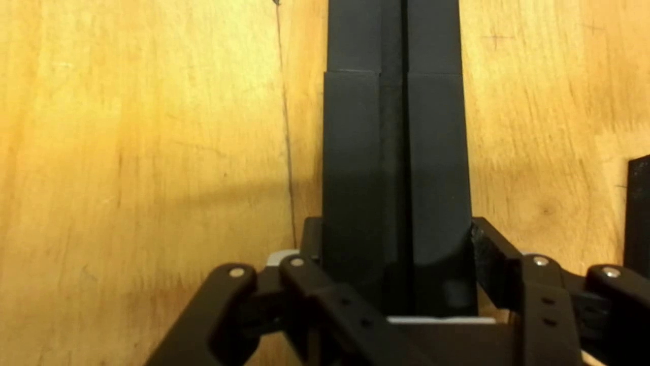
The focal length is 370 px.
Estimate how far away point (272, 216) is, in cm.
17.1
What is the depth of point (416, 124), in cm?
16.5
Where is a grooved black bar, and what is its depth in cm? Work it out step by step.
Pixel: (441, 205)
Opposite edges: (410, 158), (467, 156)
Span in the image = sqrt((467 - 410)^2 + (158 - 156)^2) = 57 px
Physical span ≈ 2.5 cm
Depth = focal length * physical span / span in the image = 370 * 2.5 / 57 = 16.2 cm
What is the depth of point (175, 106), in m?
0.178
